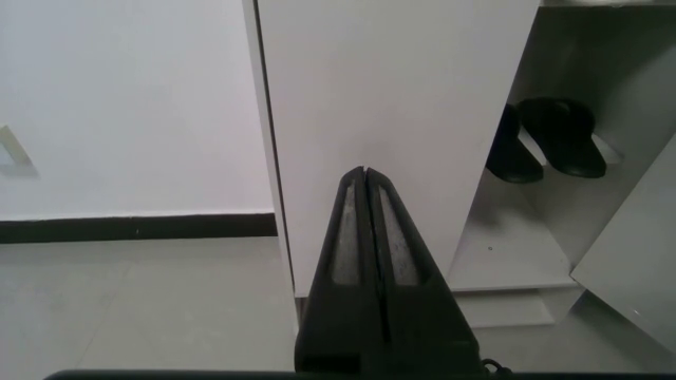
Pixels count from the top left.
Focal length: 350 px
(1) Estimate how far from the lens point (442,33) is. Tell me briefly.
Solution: Point (442,33) sits about 291 millimetres away.
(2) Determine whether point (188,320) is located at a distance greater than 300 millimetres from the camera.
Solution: yes
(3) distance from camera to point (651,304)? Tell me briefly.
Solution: Roughly 465 millimetres from the viewpoint.
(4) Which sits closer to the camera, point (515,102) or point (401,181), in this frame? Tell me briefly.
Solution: The closer one is point (401,181).
